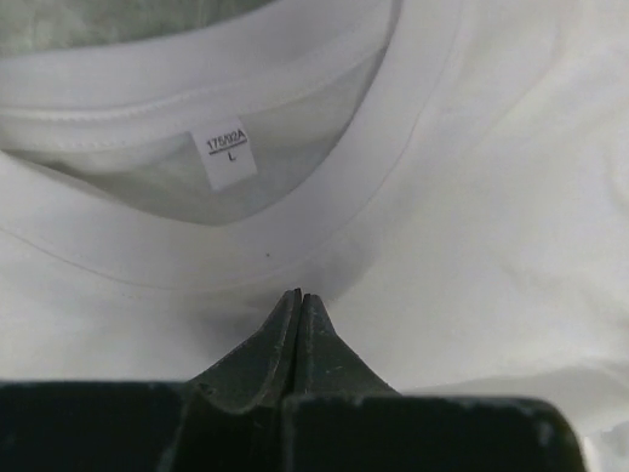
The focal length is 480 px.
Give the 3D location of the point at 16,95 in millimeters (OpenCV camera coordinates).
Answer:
(-75, -35, 120)

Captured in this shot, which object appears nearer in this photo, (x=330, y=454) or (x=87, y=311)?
(x=330, y=454)

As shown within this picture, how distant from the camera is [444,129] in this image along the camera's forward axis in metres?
0.16

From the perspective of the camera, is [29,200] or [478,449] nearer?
[478,449]

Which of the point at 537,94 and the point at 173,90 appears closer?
the point at 173,90

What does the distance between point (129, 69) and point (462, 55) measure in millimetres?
103

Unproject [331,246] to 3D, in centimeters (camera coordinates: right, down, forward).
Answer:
(0.6, 0.4, 16.1)

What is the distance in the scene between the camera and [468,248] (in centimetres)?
18.5

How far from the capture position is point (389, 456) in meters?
0.03

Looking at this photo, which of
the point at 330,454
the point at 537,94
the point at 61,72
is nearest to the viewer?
the point at 330,454

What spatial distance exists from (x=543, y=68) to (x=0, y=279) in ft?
0.61

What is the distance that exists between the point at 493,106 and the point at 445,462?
15.9cm

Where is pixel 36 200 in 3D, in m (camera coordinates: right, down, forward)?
(-0.074, -0.009, 0.127)

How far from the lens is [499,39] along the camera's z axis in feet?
0.52

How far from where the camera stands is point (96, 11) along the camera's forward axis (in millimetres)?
121

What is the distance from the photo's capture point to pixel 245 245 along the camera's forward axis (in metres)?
0.15

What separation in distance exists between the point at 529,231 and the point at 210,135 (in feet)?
0.43

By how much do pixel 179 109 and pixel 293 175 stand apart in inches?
1.58

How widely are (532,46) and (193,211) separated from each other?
12.8 centimetres

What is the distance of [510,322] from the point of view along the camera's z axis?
0.665ft

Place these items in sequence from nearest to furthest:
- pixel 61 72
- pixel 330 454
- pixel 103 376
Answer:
pixel 330 454 → pixel 61 72 → pixel 103 376

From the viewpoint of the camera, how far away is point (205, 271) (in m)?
0.15

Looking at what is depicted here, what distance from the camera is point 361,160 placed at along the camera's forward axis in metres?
0.16
